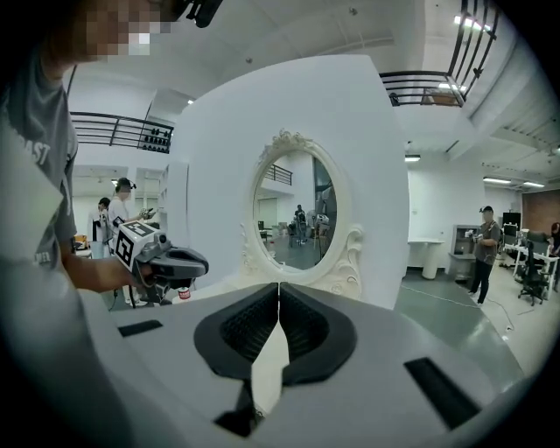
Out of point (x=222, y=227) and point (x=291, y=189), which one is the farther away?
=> point (x=222, y=227)
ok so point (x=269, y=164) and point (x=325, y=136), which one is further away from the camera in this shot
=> point (x=269, y=164)
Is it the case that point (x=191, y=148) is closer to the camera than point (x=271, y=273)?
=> nope
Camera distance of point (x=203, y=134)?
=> 1212 mm
